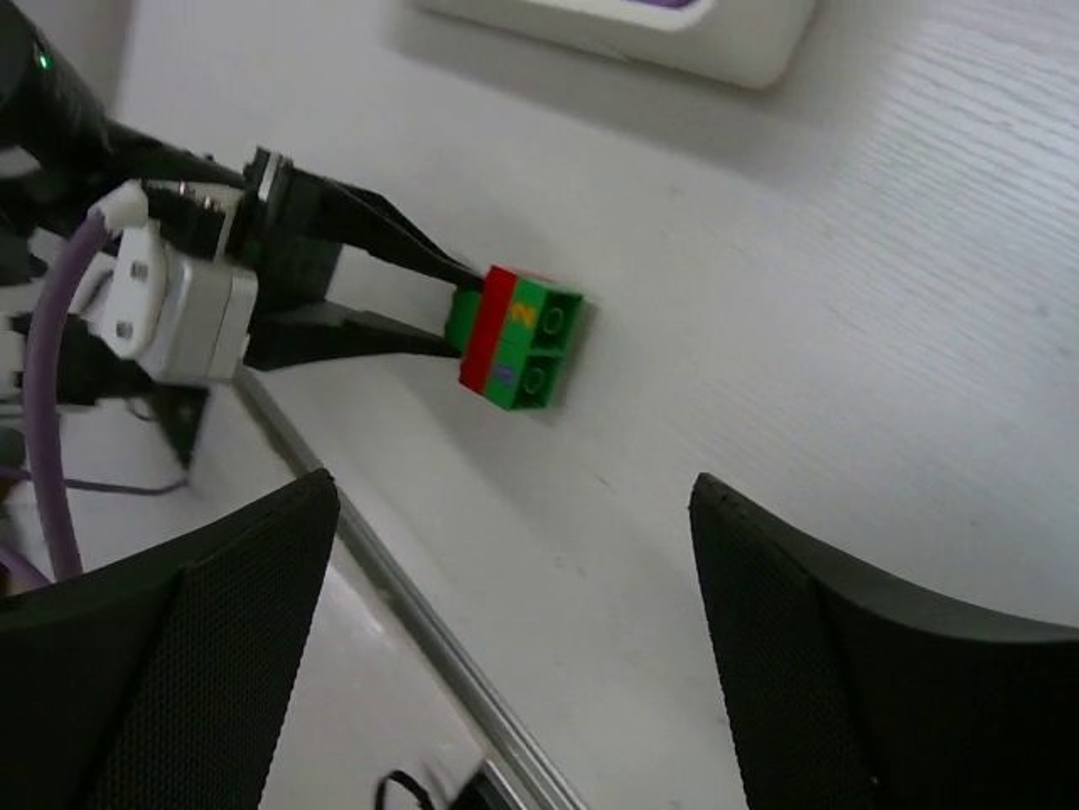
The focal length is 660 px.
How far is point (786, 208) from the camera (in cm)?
28.4
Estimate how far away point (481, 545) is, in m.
0.41
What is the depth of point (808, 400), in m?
0.28
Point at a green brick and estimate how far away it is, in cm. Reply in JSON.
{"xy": [523, 380], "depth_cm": 33.2}
